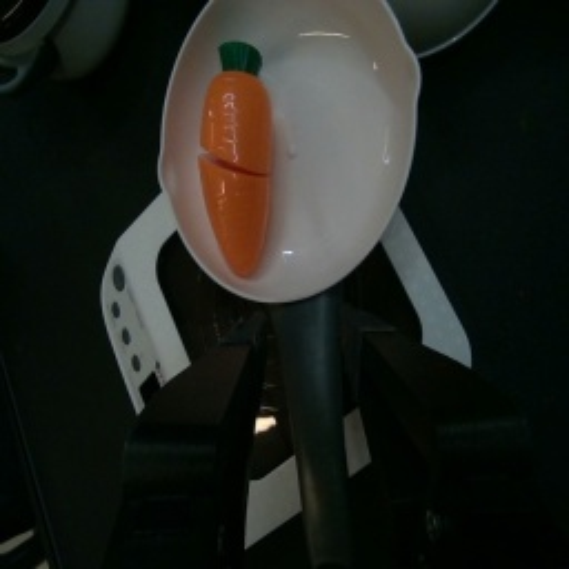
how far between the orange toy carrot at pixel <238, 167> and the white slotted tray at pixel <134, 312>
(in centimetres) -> 12 cm
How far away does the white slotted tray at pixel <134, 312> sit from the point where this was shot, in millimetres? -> 224 mm
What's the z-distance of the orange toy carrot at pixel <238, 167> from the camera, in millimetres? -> 145 mm
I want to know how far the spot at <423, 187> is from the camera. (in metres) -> 0.18 m
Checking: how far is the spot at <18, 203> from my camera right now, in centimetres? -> 29 cm
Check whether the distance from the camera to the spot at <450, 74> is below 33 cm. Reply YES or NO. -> YES
